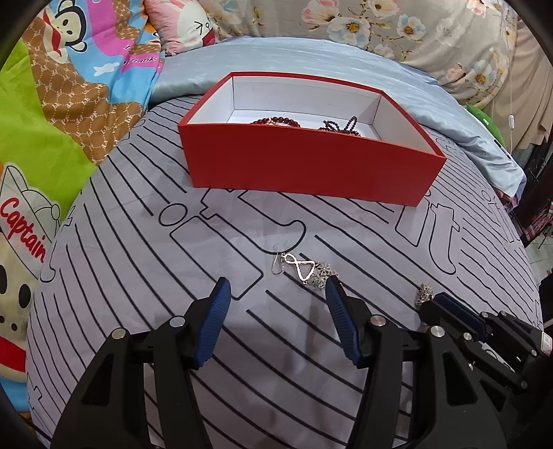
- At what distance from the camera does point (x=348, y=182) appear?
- 17.1 centimeters.
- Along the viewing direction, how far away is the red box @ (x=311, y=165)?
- 16.0 centimeters.
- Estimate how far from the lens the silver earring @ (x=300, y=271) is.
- 14.3 centimeters.
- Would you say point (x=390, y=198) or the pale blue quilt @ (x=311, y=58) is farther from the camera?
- The pale blue quilt @ (x=311, y=58).
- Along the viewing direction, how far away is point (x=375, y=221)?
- 17.2 centimeters.
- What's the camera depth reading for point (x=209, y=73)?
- 32.5 centimeters.
